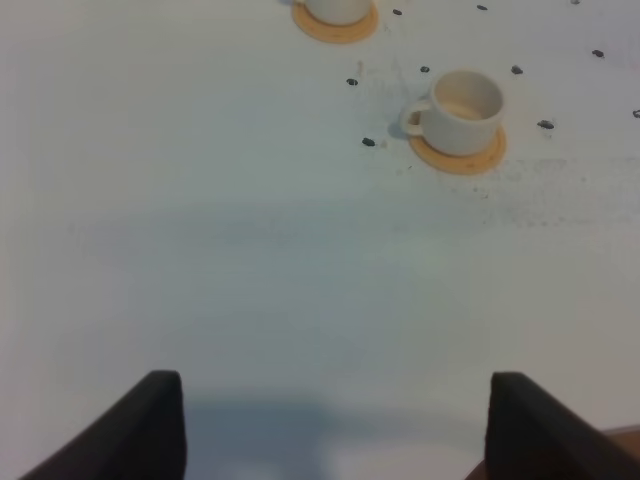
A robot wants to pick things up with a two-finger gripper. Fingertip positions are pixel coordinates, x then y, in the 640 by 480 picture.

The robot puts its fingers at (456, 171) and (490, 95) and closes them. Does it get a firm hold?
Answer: Yes

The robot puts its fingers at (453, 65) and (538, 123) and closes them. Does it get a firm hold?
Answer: No

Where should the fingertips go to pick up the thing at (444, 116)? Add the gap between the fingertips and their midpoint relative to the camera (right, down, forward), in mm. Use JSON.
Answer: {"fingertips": [[400, 109], [507, 146]], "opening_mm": 79, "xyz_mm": [95, -77, 432]}

